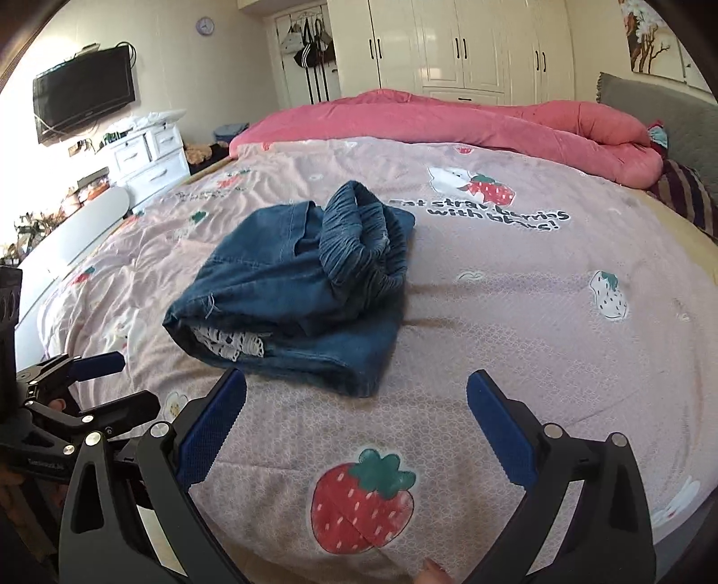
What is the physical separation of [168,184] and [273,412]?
1763 mm

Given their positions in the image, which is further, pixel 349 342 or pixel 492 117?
pixel 492 117

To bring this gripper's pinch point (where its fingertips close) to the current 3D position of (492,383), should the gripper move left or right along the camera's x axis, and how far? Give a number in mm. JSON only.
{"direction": "right", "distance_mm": 51}

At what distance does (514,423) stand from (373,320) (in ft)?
0.42

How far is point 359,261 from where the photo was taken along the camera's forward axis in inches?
6.55

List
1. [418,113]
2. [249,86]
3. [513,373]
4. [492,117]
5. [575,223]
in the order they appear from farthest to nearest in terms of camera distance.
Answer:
[249,86], [418,113], [492,117], [575,223], [513,373]

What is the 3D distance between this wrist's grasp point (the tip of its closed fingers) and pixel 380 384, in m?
0.04

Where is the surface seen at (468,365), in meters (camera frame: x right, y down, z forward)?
(0.073, 0.046, 0.165)

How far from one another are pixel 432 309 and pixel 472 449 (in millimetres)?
111

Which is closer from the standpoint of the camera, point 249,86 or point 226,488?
point 226,488

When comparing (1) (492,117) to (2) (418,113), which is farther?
(2) (418,113)

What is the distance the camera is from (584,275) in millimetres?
207

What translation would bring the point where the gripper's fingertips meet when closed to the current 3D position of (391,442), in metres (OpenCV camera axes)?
(0.018, 0.045, 0.009)

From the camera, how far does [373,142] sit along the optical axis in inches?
25.09

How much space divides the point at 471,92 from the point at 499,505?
2885mm

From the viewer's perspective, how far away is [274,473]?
0.440 feet

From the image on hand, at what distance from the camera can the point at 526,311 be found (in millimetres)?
189

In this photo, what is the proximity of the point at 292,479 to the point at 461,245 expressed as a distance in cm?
26.2

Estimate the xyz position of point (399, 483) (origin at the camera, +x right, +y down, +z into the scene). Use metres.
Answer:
(0.023, 0.100, 0.121)

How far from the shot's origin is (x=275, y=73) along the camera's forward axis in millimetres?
2525

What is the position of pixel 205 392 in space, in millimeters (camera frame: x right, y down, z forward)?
(-112, 72, 173)

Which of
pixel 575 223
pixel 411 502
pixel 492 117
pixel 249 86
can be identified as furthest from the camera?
pixel 249 86

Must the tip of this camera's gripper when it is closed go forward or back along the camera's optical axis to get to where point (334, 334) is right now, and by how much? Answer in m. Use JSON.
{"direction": "forward", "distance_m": 0.047}

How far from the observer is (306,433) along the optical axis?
0.15 meters

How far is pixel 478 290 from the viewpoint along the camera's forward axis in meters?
0.22

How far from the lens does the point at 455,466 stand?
12.1cm

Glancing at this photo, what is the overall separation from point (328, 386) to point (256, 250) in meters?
0.13
